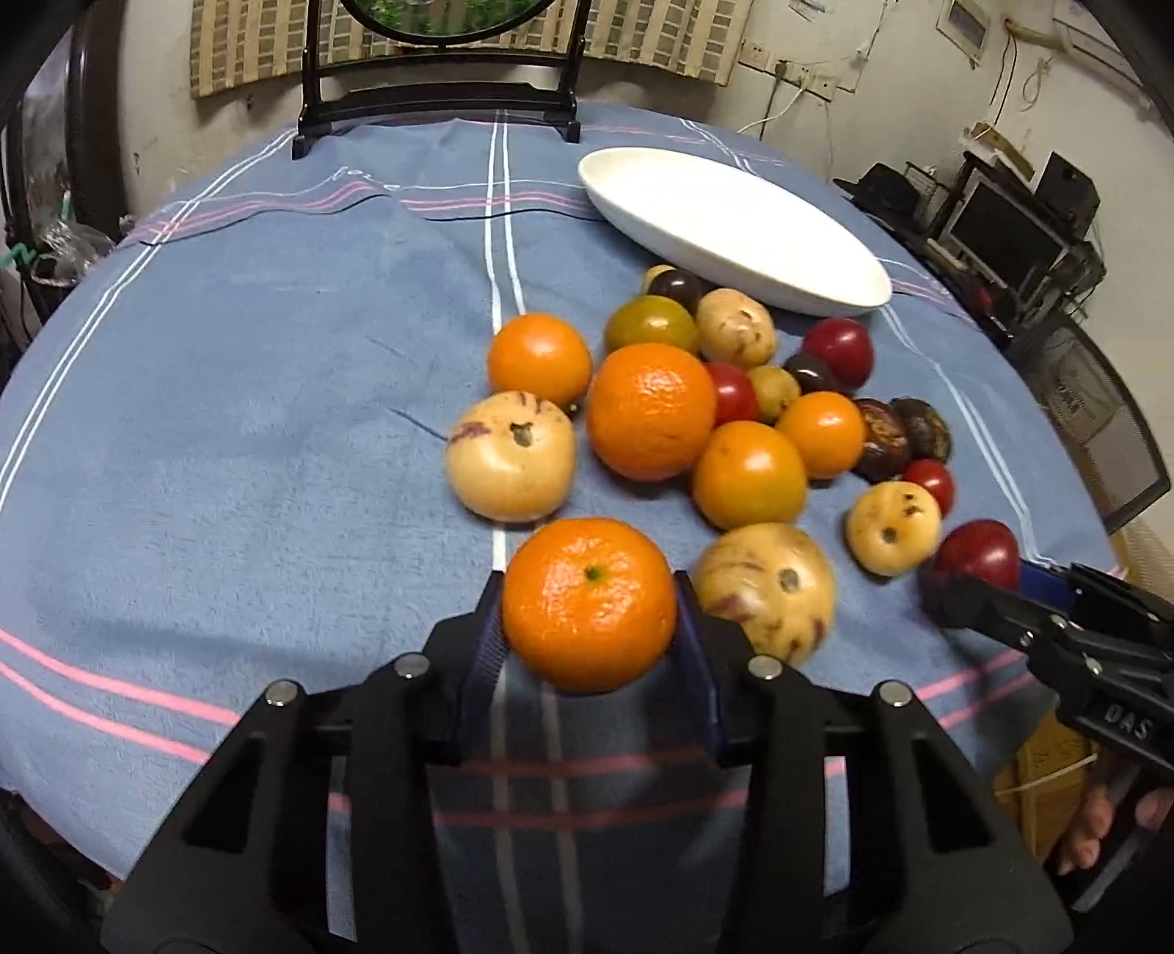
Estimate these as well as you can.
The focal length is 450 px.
Keeping the orange at (588, 602) where it is, which way must the blue striped cloth at (219, 366) be moved to reach it, right or left?
right
Relative to the camera, is the orange at (588, 602) closer or farther than the blue striped cloth at (219, 366)?
closer
Given a 0.76 inches finger opening, is the orange at (588, 602) narrow enough? Reply YES or NO.
NO
